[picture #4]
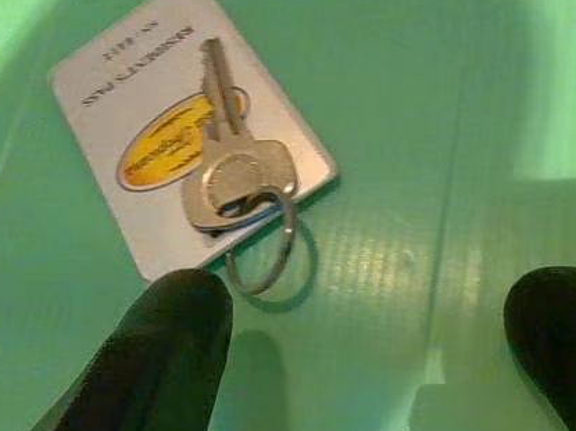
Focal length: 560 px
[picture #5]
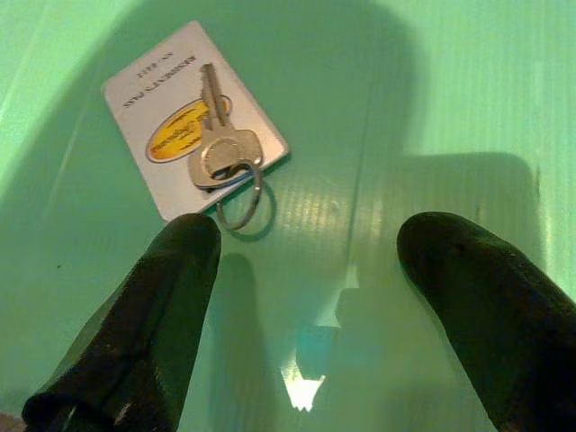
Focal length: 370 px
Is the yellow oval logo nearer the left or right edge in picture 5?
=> left
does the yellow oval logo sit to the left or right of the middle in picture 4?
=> left
